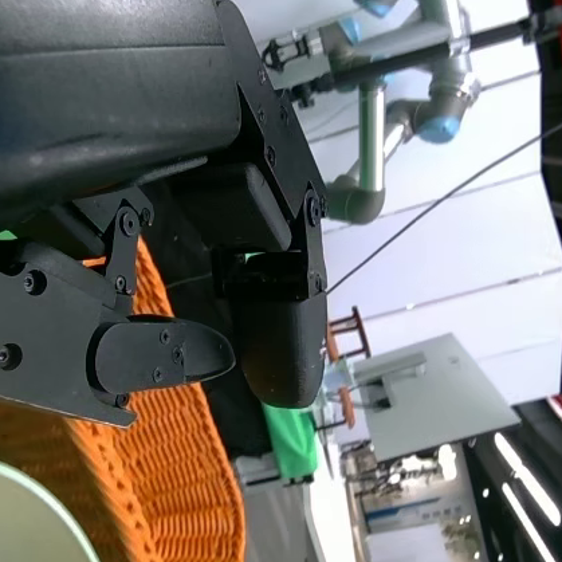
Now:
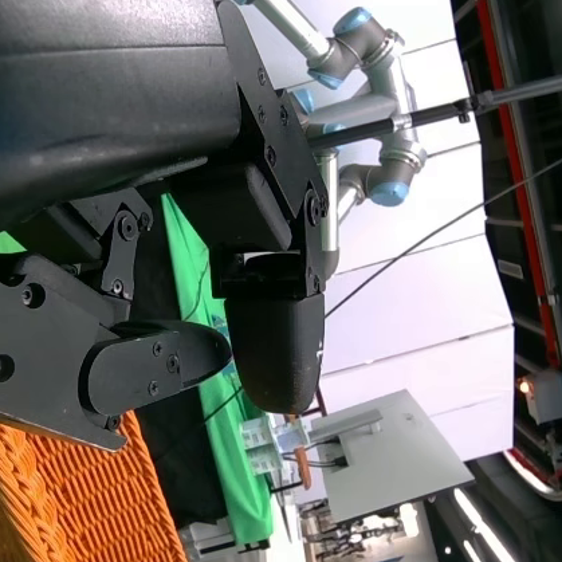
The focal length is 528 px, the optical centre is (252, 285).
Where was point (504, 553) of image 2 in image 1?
[544, 497]
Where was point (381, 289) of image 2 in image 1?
[427, 231]
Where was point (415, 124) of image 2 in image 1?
[473, 46]
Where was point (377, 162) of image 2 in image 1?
[427, 97]
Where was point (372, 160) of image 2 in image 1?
[421, 94]
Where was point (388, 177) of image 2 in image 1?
[438, 112]
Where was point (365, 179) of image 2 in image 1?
[413, 114]
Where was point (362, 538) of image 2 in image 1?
[401, 479]
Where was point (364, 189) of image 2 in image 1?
[411, 126]
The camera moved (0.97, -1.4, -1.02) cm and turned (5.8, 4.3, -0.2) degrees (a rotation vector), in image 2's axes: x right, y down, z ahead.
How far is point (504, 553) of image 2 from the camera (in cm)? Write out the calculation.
Same point in image 1: (544, 497)
Lens distortion: small
Corrected for the turn = (544, 497) rotated by (-5.8, -4.3, 0.2) degrees = (505, 553)
Parallax in x = 505 - 504 = 1 px, too small to triangulate
Depth by eye ≈ 467.8 cm
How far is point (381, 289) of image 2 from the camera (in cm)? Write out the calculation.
Same point in image 1: (427, 231)
Lens distortion: small
Corrected for the turn = (427, 231) rotated by (-5.8, -4.3, 0.2) degrees = (383, 286)
Parallax in y = 286 - 289 = -3 px, too small to triangulate
Depth by eye ≈ 208.4 cm
